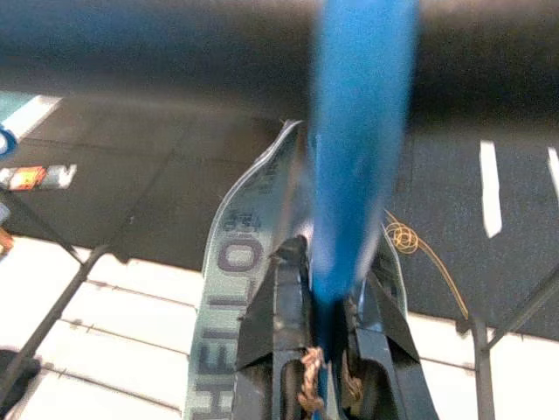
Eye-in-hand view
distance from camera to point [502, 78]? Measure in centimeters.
6.3 centimeters.
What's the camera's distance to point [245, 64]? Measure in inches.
2.2 inches.
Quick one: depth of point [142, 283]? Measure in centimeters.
101.9 centimeters.
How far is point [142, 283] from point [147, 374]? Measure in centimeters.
25.6 centimeters.
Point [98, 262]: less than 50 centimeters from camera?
No.
